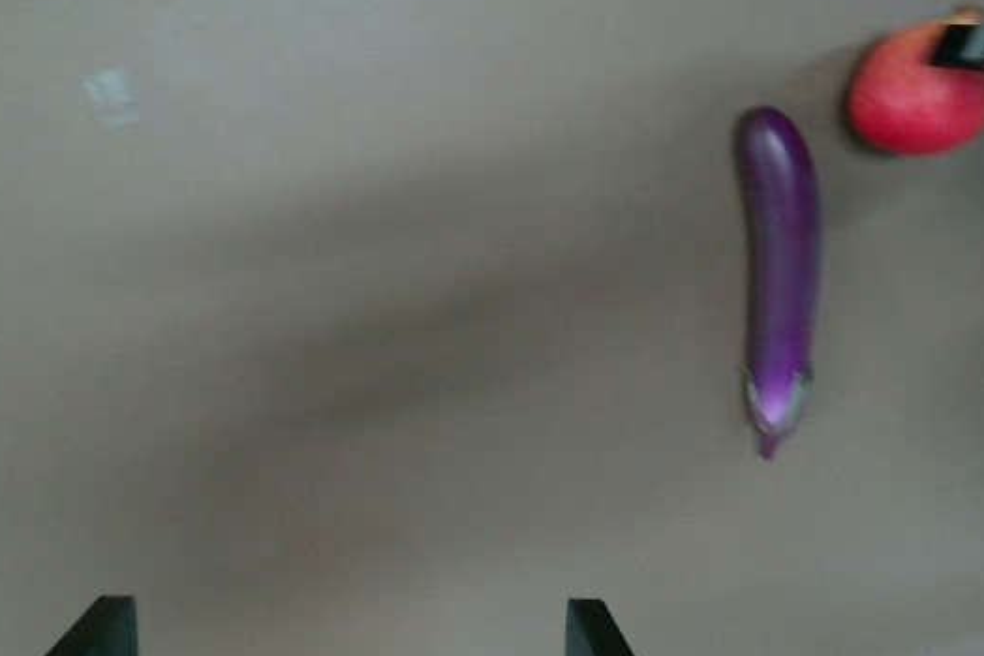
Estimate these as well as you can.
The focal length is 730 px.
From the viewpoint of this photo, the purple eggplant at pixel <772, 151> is 44.4cm away.
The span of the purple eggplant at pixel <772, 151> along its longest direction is 22.6cm.
